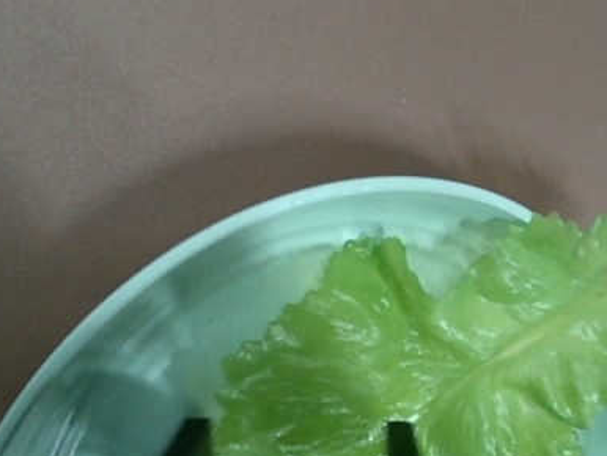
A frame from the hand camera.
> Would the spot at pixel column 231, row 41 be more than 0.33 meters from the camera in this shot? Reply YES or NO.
NO
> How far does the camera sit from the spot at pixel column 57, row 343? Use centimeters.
13.9 centimeters
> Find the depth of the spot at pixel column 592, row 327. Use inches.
5.9 inches
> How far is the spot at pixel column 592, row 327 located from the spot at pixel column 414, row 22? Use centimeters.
9.1 centimeters
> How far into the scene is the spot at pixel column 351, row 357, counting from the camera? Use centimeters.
14.7 centimeters
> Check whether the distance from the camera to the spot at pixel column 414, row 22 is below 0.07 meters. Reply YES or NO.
NO
